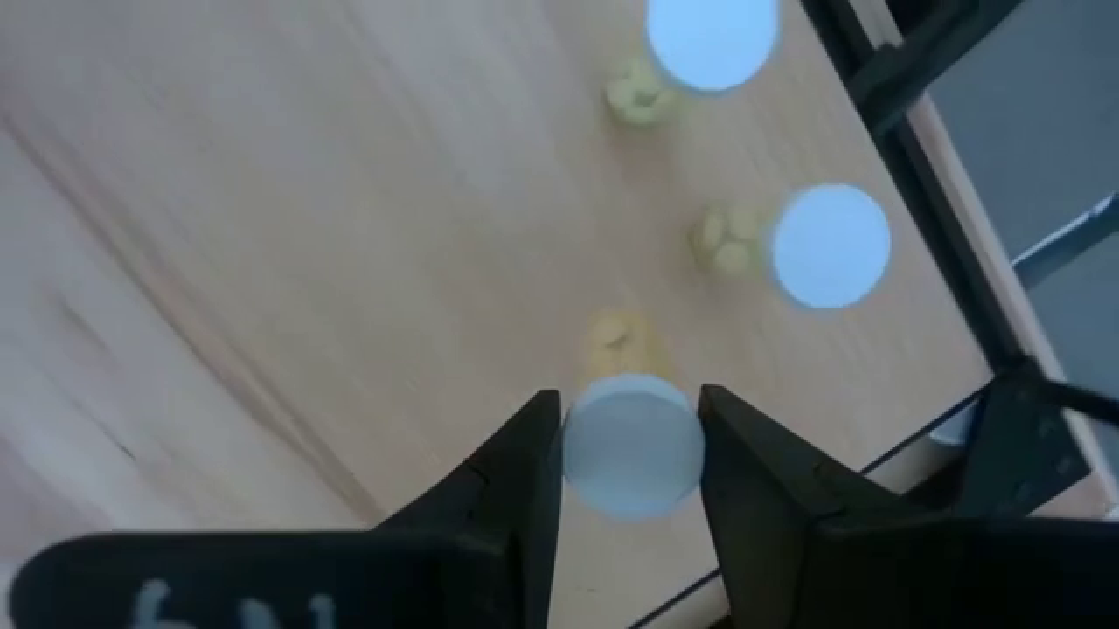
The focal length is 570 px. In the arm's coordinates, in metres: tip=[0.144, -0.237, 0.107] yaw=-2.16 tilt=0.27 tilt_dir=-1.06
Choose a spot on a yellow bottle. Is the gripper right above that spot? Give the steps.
Yellow bottle: pixel (633, 446)
Where the gripper would land: (619, 414)
Offset right in the image ≈ -0.001 m
Offset up in the image ≈ -0.001 m
Image right, in the arm's axes = (cos(yaw), sin(yaw)) = (cos(-2.16), sin(-2.16)) = (-0.556, -0.831)
Image up, in the arm's axes = (-sin(yaw), cos(yaw)) = (0.831, -0.556)
Move = offset right × image right + offset up × image up = -0.001 × (-0.556, -0.831) + (-0.001) × (0.831, -0.556) = (0.000, 0.001) m
New position = tip + move = (0.144, -0.237) + (0.000, 0.001) = (0.144, -0.236) m
Distance to move = √(0.000² + 0.001²) = 0.001 m
Lined up (within 0.02 m)? 0.001 < 0.02, so yes
